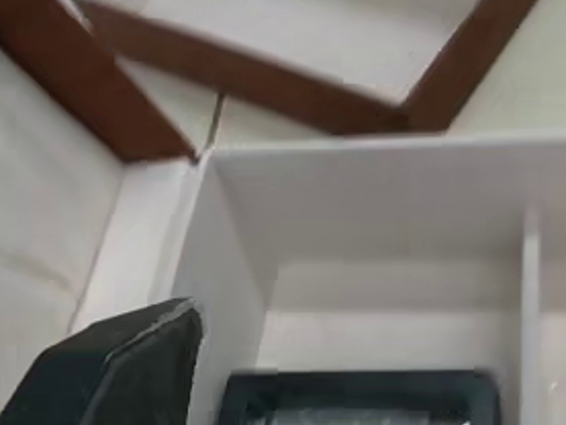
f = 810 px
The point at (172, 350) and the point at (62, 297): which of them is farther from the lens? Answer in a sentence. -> The point at (62, 297) is more distant.
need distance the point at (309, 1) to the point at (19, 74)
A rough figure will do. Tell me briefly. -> ~14 cm
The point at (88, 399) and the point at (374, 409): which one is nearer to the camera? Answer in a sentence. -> I'd say the point at (88, 399).
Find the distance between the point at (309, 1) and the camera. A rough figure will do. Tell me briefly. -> Maybe 31 cm.
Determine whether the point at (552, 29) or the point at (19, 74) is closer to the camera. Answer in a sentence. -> That's the point at (19, 74).
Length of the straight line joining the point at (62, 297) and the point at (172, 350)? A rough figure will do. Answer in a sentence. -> It's about 11 cm.
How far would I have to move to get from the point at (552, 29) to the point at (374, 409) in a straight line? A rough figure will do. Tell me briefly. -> Somewhere around 15 cm.
